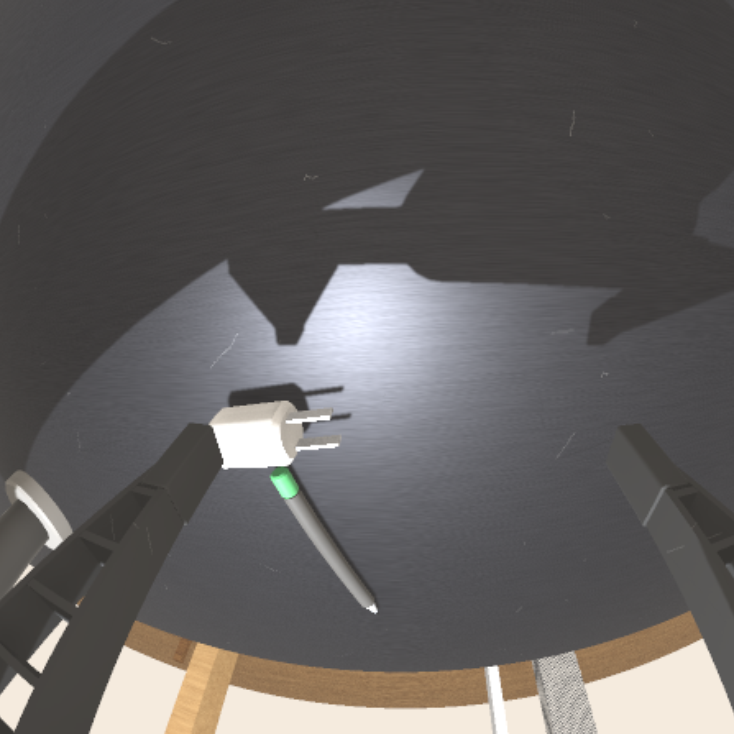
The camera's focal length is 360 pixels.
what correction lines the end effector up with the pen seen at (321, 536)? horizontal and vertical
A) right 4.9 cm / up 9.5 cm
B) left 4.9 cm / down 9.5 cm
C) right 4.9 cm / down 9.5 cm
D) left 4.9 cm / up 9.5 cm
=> B)
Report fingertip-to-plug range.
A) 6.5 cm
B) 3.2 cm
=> A)
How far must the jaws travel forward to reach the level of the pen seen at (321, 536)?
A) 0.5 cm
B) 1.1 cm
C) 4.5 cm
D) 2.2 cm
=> C)
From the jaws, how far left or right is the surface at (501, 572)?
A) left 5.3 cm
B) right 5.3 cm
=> B)
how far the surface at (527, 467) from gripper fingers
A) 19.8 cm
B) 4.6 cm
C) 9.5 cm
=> C)
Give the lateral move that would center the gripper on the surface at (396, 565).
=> Left 1.1 cm.
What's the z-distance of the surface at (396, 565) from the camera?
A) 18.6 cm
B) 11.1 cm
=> A)
